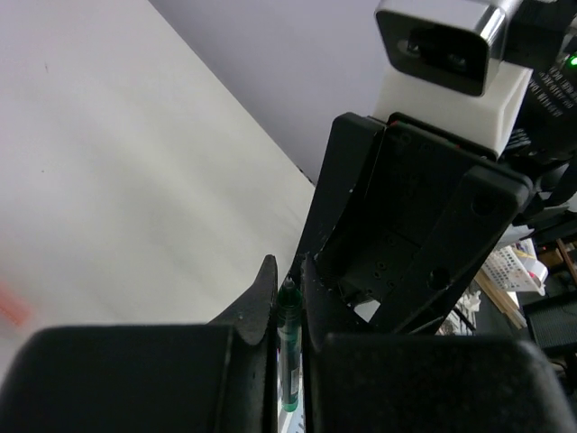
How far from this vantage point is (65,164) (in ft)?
1.280

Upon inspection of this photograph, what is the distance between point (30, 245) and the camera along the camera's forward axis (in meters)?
0.331

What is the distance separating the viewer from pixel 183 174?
50.5 cm

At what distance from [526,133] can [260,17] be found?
596 millimetres

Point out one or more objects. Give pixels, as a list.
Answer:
- dark green pen (288, 352)

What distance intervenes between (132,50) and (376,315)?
0.575 meters

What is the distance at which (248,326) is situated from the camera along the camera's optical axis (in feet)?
0.258

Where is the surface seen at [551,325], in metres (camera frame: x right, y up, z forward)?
(2.855, -1.183, 3.869)

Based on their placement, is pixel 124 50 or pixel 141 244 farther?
pixel 124 50

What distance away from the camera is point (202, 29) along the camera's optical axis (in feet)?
2.269

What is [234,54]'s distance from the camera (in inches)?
27.52

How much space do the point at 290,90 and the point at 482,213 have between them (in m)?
0.634

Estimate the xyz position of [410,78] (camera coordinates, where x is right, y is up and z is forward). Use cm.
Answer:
(5.0, 5.9, 14.9)

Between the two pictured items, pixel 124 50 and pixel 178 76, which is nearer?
pixel 124 50

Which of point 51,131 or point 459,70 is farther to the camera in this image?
point 51,131

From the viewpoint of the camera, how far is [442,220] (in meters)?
0.136

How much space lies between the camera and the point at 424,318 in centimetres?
16.4

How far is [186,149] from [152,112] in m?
0.070
